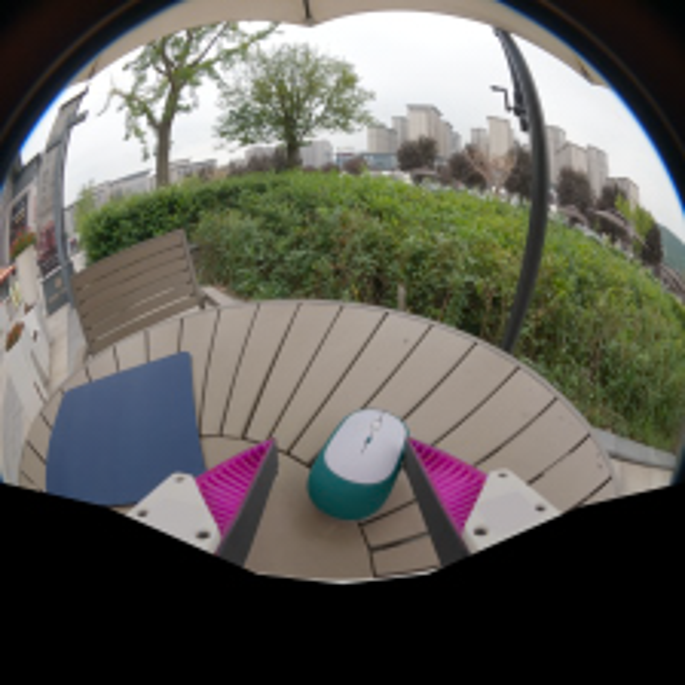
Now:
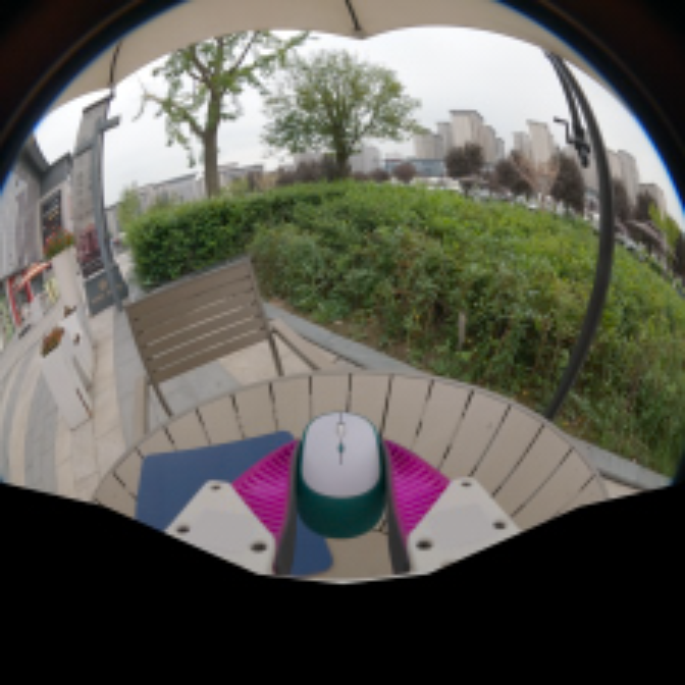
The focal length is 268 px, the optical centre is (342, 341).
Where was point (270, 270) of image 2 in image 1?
[213, 256]
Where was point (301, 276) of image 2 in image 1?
[242, 260]
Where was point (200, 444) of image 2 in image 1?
[110, 373]
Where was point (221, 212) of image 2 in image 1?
[169, 202]
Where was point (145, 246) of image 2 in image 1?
[96, 237]
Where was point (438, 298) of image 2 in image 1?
[377, 273]
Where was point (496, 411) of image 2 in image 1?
[416, 329]
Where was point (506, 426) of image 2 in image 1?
[428, 342]
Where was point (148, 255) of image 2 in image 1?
[99, 246]
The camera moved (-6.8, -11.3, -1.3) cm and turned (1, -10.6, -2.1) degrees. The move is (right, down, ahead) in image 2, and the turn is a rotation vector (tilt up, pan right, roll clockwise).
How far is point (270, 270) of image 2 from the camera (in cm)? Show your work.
In image 1: (213, 256)
Lens distortion: too large to triangulate
Depth by eye: about 247.9 cm
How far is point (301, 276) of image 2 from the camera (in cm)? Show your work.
In image 1: (242, 260)
Lens distortion: too large to triangulate
Depth by eye: about 222.5 cm
